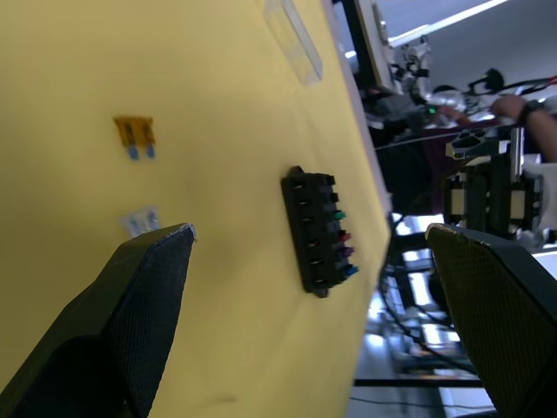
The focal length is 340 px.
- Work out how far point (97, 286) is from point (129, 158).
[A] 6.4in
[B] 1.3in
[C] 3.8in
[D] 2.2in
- C
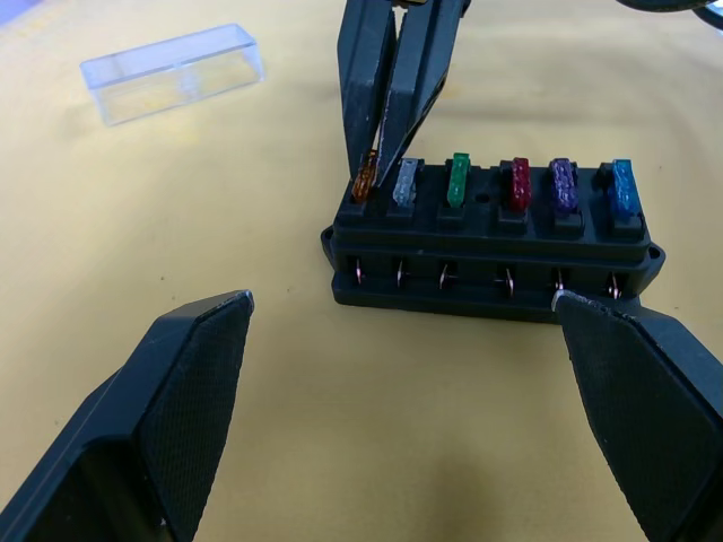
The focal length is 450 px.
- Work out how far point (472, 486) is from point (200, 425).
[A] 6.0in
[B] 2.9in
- B
